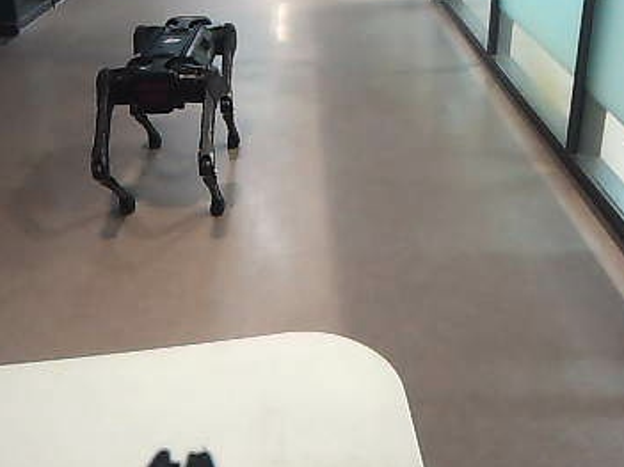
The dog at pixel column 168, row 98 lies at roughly 215.9 cm from the camera.
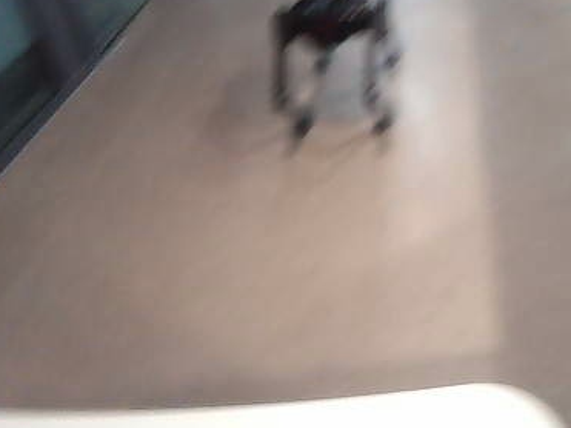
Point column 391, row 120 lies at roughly 231.6 cm from the camera.
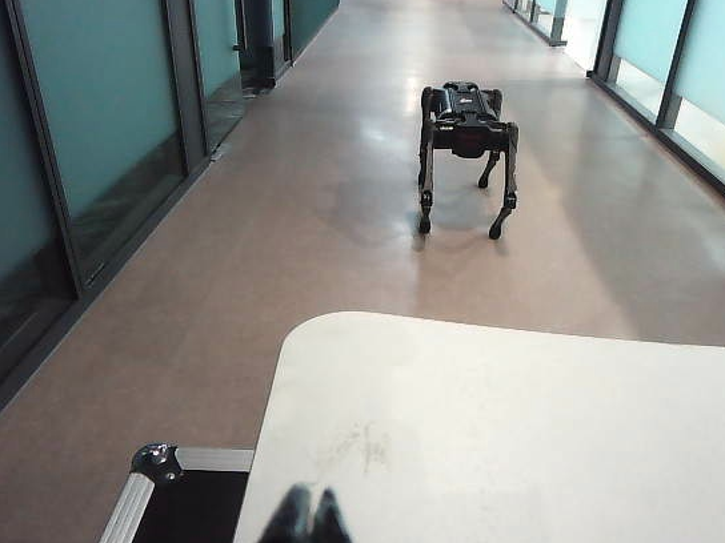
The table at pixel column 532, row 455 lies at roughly 32.1 cm from the camera.
